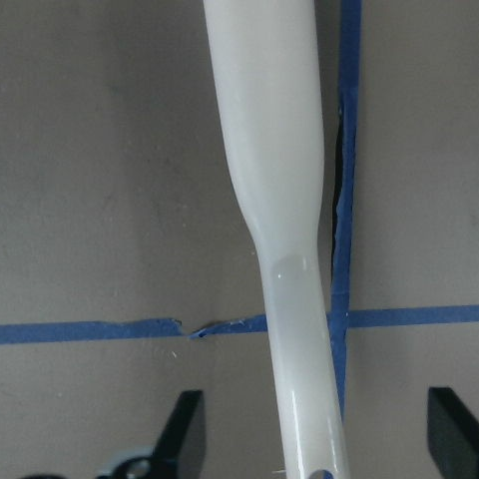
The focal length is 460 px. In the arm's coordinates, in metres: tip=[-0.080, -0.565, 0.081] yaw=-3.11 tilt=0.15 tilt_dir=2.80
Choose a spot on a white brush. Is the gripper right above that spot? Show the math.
White brush: pixel (261, 39)
Going straight down, the gripper lands at: (310, 397)
Error right in the picture ≈ -0.014 m
Error up in the picture ≈ 0.128 m
Picture right, in the arm's axes = (cos(yaw), sin(yaw)) = (cos(-3.11), sin(-3.11)) = (-1.000, -0.032)
Picture up, in the arm's axes = (-sin(yaw), cos(yaw)) = (0.032, -1.000)
Move = error right × picture right + error up × picture up = -0.014 × (-1.000, -0.032) + 0.128 × (0.032, -1.000) = (0.018, -0.128) m
New position = tip + move = (-0.080, -0.565) + (0.018, -0.128) = (-0.062, -0.693) m
Length of the move = √(0.018² + (-0.128)²) = 0.129 m
Lined up (within 0.02 m)? 0.129 ≥ 0.02, so no
